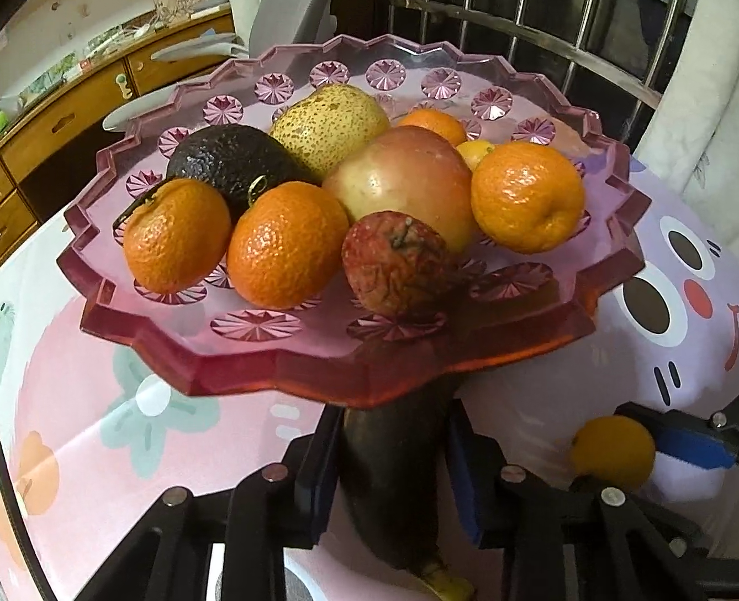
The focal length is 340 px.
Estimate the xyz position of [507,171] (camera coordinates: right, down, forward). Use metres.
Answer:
(0.042, -0.041, 0.094)

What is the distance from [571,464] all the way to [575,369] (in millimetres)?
45

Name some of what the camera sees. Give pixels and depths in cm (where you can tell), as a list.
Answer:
- pink glass fruit plate (280, 370)
- blackened banana (391, 502): 9.0 cm
- pear (330, 124): 14.6 cm
- avocado (231, 162): 11.8 cm
- apple (407, 182): 11.0 cm
- wrinkled red fruit (396, 265): 8.7 cm

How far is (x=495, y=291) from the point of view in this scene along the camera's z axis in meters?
0.098

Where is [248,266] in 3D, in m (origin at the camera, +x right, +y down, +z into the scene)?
(-0.036, -0.011, 0.097)

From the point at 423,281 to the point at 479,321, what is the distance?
0.020 metres

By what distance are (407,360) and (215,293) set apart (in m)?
0.085

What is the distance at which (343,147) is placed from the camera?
15.0 centimetres

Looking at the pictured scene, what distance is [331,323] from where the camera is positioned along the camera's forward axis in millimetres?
100

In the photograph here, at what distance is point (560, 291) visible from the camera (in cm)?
7.8

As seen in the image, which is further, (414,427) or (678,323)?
(678,323)

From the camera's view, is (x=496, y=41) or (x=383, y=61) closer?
(x=383, y=61)

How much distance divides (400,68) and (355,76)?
0.112 feet

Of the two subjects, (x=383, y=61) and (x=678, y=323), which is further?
(x=383, y=61)

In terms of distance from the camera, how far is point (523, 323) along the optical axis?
2.78 inches

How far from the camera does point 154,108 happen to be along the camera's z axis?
160mm

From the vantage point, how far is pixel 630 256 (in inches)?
3.10

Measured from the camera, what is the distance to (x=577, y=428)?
4.67 inches
